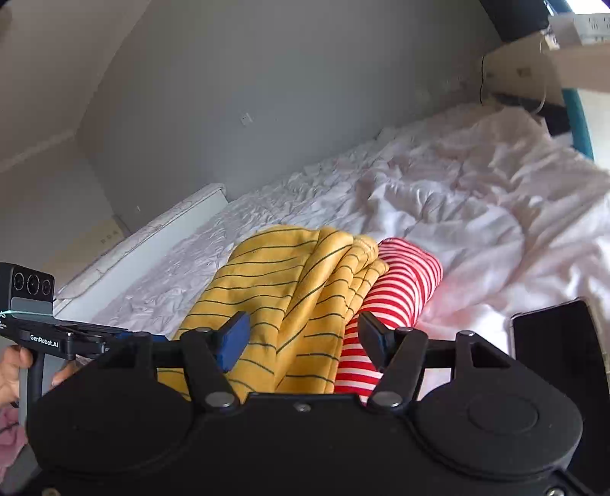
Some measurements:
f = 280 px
the spot at column 279, row 171 depth	216 cm.
the spot at column 419, row 84 → the spot at column 270, row 158 length	125 cm.
the spot at column 298, row 197 observed depth	130 cm.
